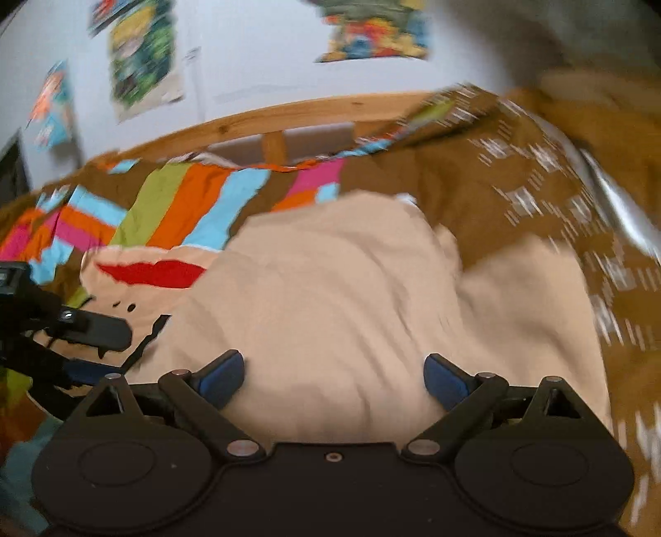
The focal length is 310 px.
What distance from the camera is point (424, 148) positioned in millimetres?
417

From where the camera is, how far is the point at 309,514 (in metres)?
0.04

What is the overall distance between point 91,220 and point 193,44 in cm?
49.0

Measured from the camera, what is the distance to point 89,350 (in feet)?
0.83

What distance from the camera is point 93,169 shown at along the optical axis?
1.589 ft

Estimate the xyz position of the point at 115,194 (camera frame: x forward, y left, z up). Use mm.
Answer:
(478, 437, 181)

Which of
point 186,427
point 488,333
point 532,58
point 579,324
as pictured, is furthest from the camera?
point 532,58

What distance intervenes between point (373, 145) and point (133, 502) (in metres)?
0.55

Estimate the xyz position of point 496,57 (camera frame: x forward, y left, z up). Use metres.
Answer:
(0.454, -0.344, 0.488)

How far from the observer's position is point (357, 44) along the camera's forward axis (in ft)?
1.65

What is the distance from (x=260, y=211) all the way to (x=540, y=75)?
628mm

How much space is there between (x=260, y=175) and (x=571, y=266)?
1.783 feet

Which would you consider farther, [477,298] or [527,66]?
[527,66]

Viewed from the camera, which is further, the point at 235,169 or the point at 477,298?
the point at 235,169

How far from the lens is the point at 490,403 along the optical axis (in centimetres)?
7.2

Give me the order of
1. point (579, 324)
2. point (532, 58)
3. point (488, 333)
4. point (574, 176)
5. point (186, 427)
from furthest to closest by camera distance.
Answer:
point (532, 58) → point (574, 176) → point (488, 333) → point (579, 324) → point (186, 427)

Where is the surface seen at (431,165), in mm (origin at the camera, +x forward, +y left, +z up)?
(390, -132, 167)

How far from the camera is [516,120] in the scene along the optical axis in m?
0.31

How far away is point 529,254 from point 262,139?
0.58 m

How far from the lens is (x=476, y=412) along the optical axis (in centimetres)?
6.8

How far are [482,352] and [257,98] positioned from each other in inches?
27.13

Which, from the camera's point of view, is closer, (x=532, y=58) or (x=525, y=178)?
(x=525, y=178)

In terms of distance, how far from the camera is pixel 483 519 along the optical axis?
1.36 inches
